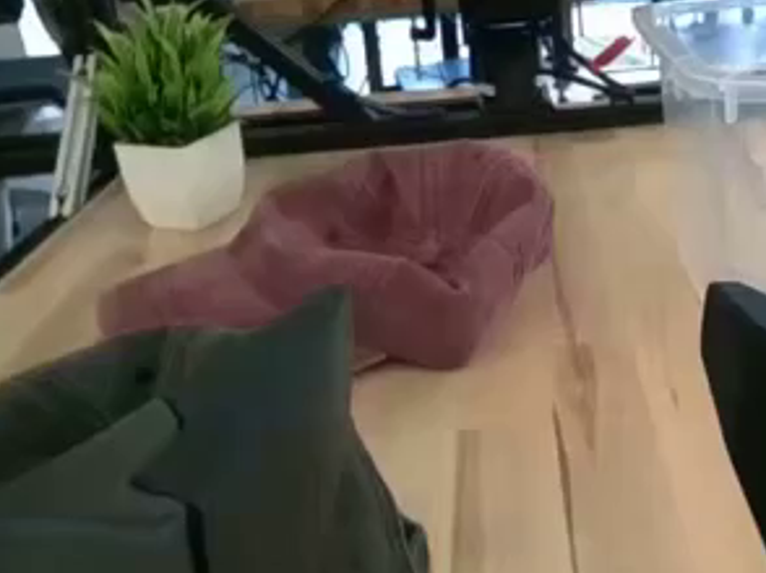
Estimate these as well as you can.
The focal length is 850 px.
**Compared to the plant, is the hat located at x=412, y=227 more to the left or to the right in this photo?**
right

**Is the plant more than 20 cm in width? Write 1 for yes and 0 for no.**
0

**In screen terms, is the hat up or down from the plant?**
down

